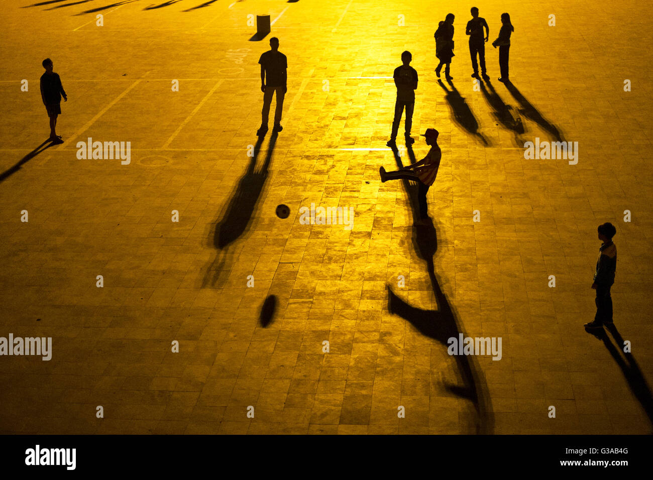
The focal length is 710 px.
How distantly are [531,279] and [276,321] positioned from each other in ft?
12.2

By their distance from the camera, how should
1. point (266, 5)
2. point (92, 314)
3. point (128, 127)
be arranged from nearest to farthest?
1. point (92, 314)
2. point (128, 127)
3. point (266, 5)

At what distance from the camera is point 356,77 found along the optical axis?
20.2 metres

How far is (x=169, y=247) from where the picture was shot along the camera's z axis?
38.0 ft

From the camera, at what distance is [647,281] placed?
32.9 ft

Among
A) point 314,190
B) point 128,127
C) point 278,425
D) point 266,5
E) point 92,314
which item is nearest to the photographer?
point 278,425

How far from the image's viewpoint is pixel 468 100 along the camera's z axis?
58.8 ft

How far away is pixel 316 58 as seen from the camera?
869 inches

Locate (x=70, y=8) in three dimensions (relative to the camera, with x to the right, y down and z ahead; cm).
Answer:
(-1114, -1007, 3098)

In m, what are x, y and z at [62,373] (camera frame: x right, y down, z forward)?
(-3.23, 1.64, 8.71)

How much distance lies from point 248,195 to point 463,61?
10.8 m

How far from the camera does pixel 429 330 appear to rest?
9.27 m

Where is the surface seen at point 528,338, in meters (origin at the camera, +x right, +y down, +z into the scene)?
(2.54, 1.24, 8.98)

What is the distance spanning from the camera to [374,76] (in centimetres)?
2019

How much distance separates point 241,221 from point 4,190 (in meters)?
5.01

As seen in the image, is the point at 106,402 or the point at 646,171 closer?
the point at 106,402

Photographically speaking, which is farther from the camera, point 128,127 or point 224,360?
point 128,127

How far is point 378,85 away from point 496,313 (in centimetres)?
1115

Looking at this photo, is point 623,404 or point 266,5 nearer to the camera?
point 623,404

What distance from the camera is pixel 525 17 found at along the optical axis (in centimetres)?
2630

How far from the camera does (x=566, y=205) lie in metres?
12.4

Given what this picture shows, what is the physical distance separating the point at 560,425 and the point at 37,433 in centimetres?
567
